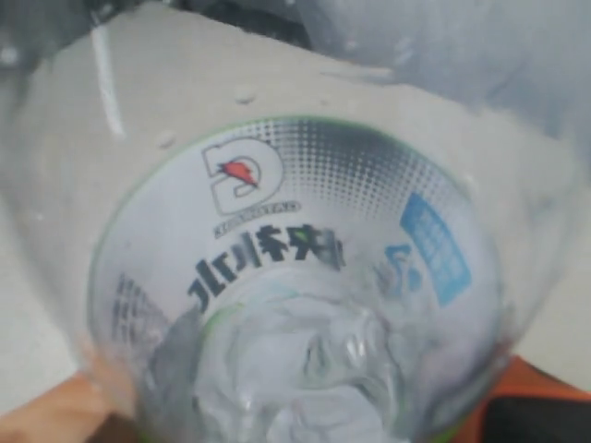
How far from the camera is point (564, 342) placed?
328 millimetres

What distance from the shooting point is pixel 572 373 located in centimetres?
31.3

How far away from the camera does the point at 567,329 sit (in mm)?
334

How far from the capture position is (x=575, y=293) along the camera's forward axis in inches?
13.85

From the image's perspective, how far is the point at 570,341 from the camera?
328 mm

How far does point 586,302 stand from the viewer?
1.137 ft

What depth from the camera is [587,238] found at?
37.9 centimetres
